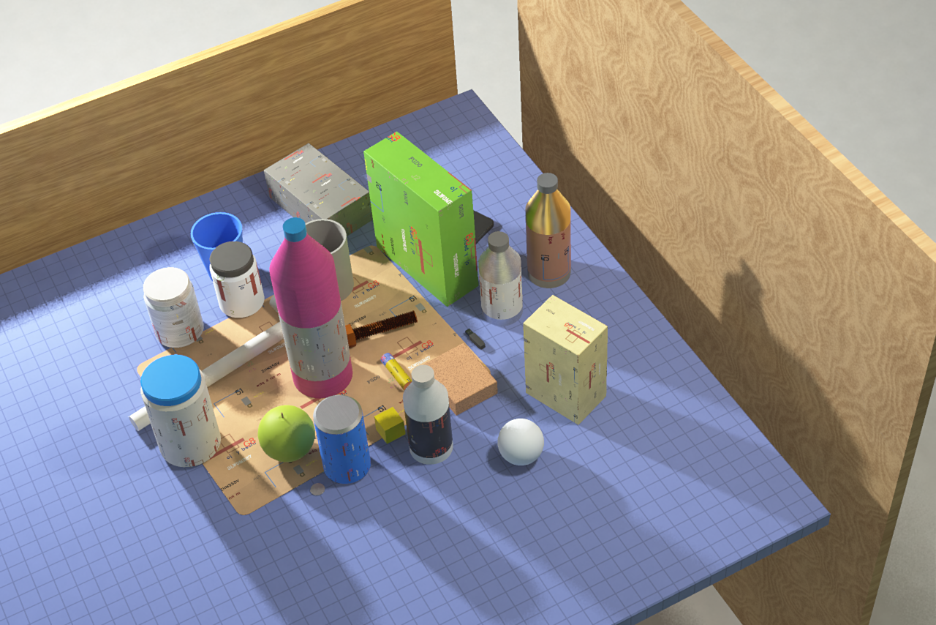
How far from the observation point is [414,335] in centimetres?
234.0

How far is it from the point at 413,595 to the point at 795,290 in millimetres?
663

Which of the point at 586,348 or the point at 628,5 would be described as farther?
the point at 628,5

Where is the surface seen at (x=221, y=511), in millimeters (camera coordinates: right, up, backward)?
(-336, -271, -2150)

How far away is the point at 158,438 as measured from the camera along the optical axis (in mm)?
2167

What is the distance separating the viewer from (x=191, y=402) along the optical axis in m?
2.11

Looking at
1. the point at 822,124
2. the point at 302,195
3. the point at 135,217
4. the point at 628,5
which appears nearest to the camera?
the point at 628,5

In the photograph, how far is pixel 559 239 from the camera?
2.31m

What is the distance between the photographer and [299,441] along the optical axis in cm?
215.3

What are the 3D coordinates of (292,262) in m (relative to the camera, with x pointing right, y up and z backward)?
(-0.232, 0.066, -2.082)

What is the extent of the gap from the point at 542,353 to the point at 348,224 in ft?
1.54

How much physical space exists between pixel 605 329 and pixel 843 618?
0.67m

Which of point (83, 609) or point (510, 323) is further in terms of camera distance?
point (510, 323)

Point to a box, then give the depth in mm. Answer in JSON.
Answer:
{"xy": [463, 378], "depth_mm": 2244}

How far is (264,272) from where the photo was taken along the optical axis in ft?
8.01

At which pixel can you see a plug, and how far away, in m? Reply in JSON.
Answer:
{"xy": [475, 339], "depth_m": 2.317}

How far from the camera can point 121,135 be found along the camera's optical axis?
250.9cm

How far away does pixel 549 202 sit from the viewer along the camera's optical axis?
2.27 m

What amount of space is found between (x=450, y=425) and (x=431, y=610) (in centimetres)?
26.3
